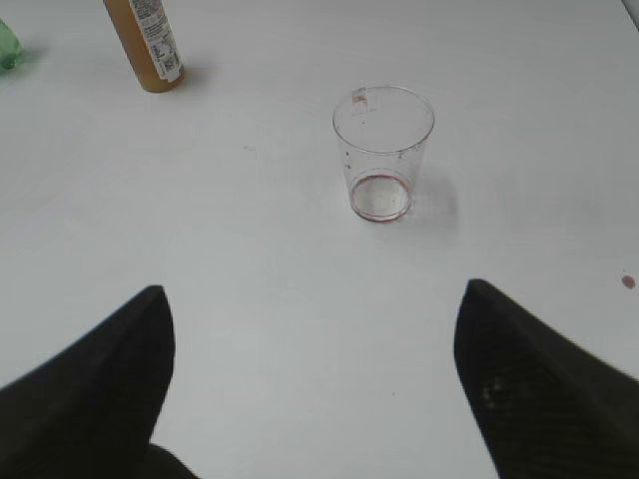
Relative to the camera, the spot at pixel 556,370 sits at a depth of 3.2 in.
The spot at pixel 207,256 lies at roughly 15.5 in from the camera.
Between the spot at pixel 138,363 and the spot at pixel 539,82, the object deeper in the scene is the spot at pixel 539,82.
The difference in camera distance, the spot at pixel 314,46 minus the spot at pixel 468,270, is 7.3 in.
The estimated distance from the spot at pixel 539,82 to the spot at pixel 207,256 is 14.3 in.
The distance separating the spot at pixel 468,270 and the spot at pixel 314,46 is roughly 12.7 in.
